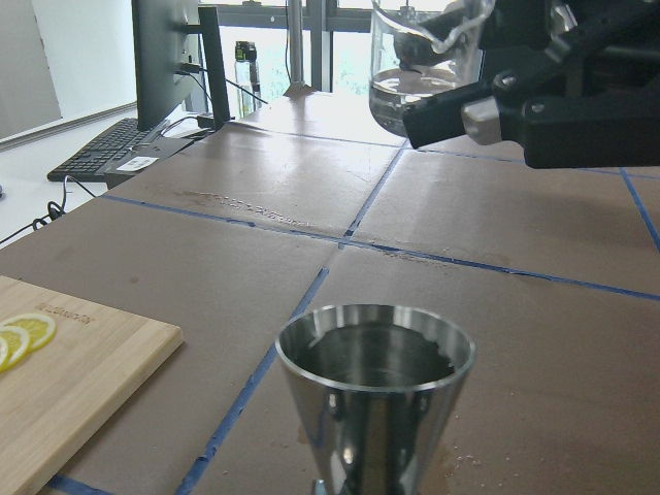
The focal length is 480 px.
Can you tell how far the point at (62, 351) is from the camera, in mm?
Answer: 423mm.
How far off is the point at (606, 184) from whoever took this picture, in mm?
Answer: 811mm.
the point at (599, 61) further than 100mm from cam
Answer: Yes.
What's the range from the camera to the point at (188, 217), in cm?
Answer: 69.1cm.
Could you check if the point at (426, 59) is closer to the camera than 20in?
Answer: Yes.
